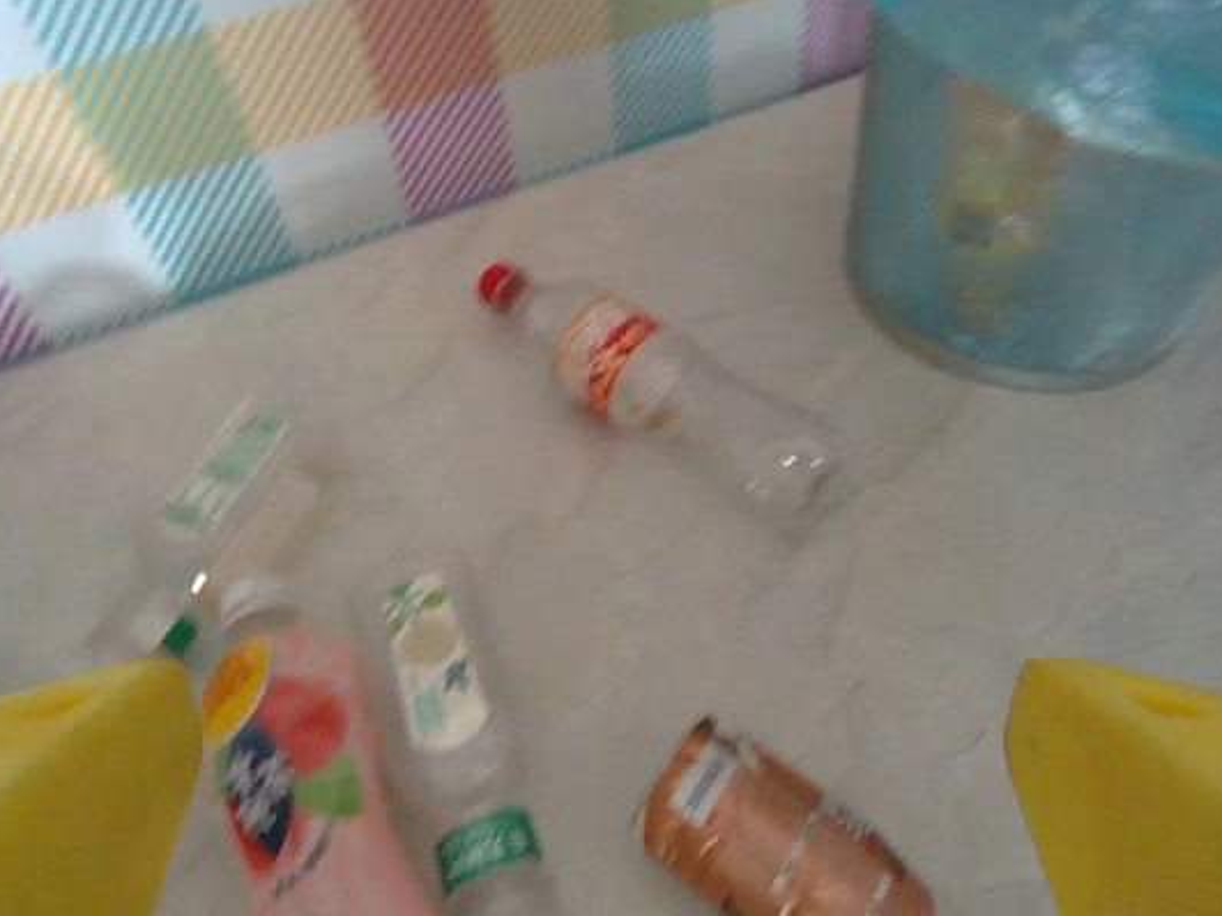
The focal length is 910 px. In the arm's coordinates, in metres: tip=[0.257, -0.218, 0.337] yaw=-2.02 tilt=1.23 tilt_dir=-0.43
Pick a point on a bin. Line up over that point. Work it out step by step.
Bin: pixel (1071, 272)
Where the gripper would land: below the image
Error right in the image ~ 0.233 m
Error up in the image ~ 0.313 m
Image right, in the arm's axes = (cos(yaw), sin(yaw)) = (cos(-2.02), sin(-2.02)) = (-0.434, -0.901)
Image up, in the arm's axes = (-sin(yaw), cos(yaw)) = (0.901, -0.434)
Move = error right * image right + error up * image up = 0.233 * (-0.434, -0.901) + 0.313 * (0.901, -0.434) = (0.181, -0.346) m
Goal = tip + move = (0.257, -0.218) + (0.181, -0.346) = (0.438, -0.564) m
Length of the move = sqrt(0.181**2 + (-0.346)**2) = 0.390 m
Lined up to begin with (within 0.02 m)? 0.390 >= 0.02, so no
